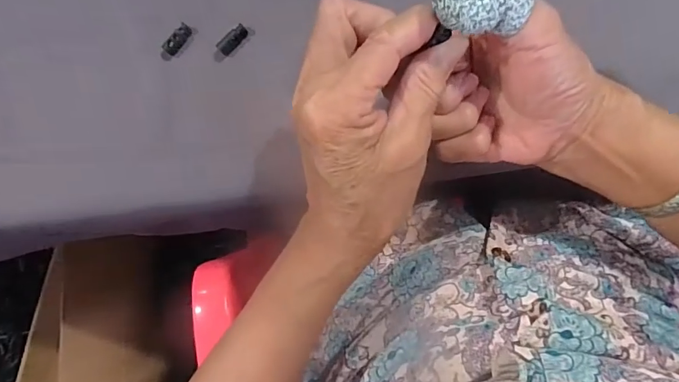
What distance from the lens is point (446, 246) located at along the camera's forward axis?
0.314 meters

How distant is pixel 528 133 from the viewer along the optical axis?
9.45 inches

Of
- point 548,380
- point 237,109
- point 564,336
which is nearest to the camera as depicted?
point 548,380

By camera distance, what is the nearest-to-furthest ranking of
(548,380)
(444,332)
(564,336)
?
(548,380) → (564,336) → (444,332)

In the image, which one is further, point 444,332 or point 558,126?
point 444,332

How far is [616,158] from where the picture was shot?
24.2cm

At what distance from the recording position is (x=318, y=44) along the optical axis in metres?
0.205

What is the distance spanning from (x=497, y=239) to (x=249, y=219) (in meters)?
0.219

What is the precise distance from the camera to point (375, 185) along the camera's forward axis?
0.207 metres

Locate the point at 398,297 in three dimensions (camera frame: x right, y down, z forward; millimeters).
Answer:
(40, 74, 309)

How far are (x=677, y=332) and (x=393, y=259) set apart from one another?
17.7 centimetres

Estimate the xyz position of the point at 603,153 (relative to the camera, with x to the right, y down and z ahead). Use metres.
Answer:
(0.143, -0.020, 0.243)

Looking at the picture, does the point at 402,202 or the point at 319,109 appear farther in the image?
the point at 402,202

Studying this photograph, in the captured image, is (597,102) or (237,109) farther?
(237,109)

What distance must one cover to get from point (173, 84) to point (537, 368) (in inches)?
11.50

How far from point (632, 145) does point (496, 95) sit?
0.075 meters

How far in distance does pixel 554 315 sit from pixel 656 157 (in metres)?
0.104

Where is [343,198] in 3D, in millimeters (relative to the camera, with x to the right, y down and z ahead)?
(2, 4, 210)

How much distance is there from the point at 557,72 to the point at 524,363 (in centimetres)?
13.3

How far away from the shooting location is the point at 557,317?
208 millimetres

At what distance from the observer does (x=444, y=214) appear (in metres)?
0.337

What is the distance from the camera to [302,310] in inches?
9.18

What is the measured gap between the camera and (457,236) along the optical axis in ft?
1.054
